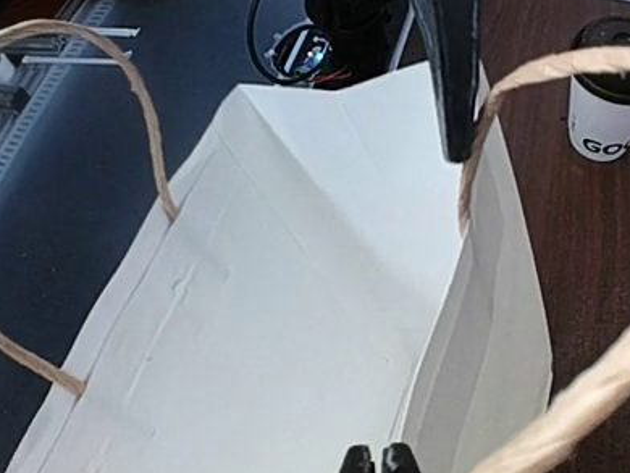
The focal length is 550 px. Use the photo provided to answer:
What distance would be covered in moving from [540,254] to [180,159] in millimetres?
373

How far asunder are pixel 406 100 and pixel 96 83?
564mm

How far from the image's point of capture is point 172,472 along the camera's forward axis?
204mm

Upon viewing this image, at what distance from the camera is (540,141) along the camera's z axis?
0.483m

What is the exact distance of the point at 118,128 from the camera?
61.5 cm

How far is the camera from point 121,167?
58.6cm

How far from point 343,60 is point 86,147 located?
321mm

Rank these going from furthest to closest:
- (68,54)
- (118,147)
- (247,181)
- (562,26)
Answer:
(68,54)
(118,147)
(562,26)
(247,181)

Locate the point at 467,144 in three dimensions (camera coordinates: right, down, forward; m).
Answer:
(0.032, -0.019, 0.110)

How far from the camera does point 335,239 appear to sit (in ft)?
0.878

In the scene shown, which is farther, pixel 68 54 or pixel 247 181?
pixel 68 54

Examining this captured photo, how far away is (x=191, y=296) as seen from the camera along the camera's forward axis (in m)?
0.223

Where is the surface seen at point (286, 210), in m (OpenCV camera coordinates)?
(-0.013, -0.012, 0.258)

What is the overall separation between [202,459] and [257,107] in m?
0.155

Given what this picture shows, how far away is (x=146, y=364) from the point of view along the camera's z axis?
20.6 cm

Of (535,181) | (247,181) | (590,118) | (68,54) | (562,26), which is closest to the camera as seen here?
(247,181)

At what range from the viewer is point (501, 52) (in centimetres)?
54.1

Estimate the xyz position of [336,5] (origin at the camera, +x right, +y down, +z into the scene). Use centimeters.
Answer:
(1.7, -20.5, 45.9)

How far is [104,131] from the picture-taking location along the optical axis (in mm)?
620

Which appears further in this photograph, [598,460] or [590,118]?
[590,118]

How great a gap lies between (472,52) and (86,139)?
0.611m

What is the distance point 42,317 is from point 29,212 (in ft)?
0.460

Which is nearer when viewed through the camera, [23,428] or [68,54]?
[23,428]
